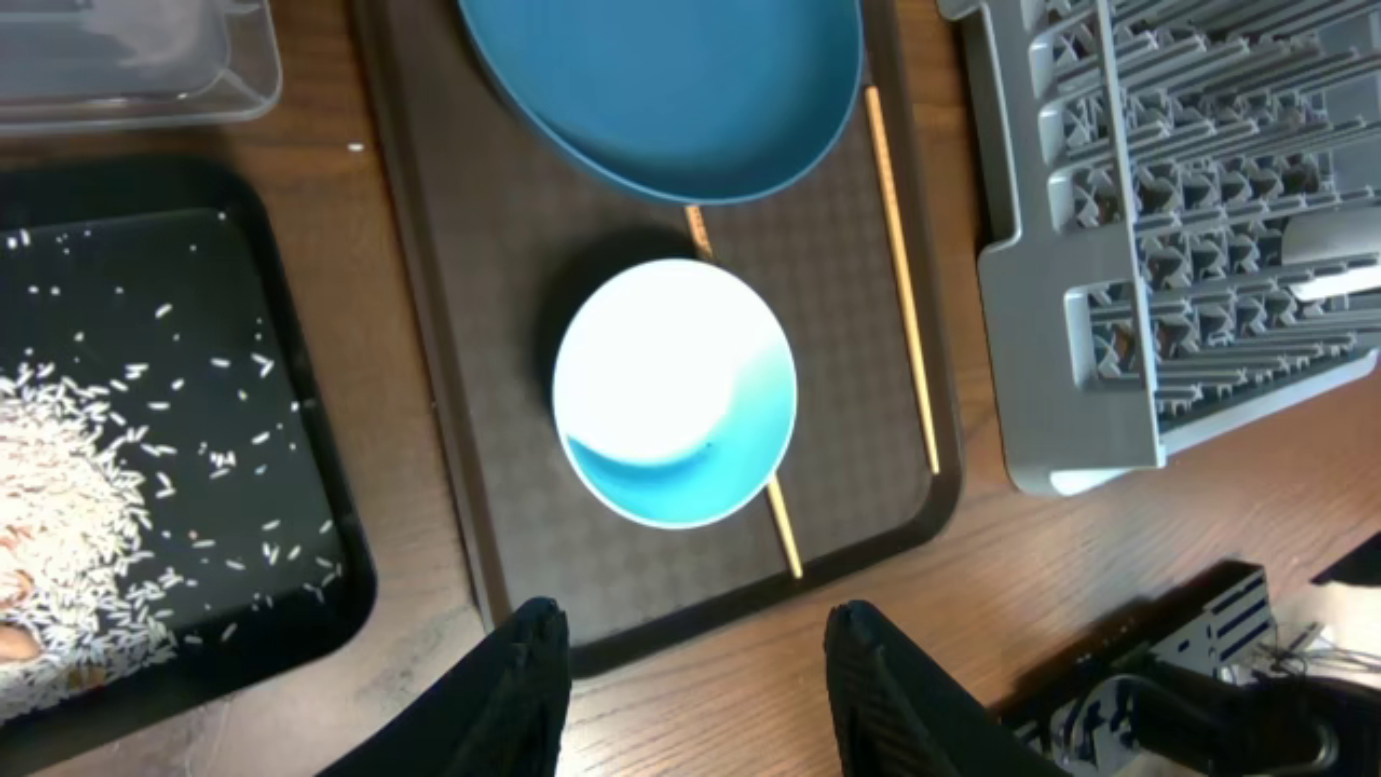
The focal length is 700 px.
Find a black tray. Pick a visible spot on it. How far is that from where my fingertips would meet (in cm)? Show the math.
Where the fingertips would meet: at (689, 638), depth: about 9.5 cm
Black tray: at (137, 208), depth: about 26.0 cm
Ahead = object depth - fingertip depth = 26.0 - 9.5 = 16.5 cm
Right of the fingertips: about -20.9 cm
Down from the fingertips: about -10.2 cm
Distance = sqrt(ahead^2 + right^2 + down^2) = sqrt(16.5^2 + (-20.9)^2 + (-10.2)^2) = 28.5 cm
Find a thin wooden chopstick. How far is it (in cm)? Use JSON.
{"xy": [702, 236], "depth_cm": 37.4}
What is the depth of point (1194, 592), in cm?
58.1
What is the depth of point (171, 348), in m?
0.27
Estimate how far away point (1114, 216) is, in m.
0.39
